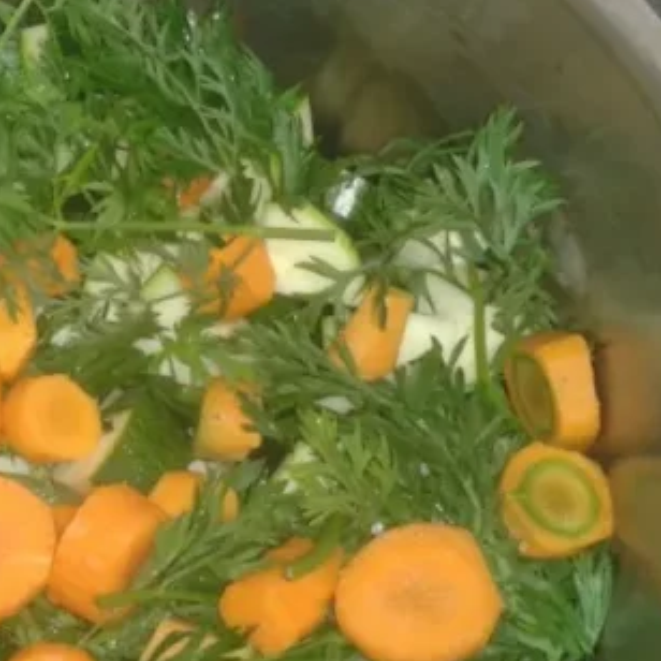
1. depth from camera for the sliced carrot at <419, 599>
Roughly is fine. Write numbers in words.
Three hundred seventy-six millimetres
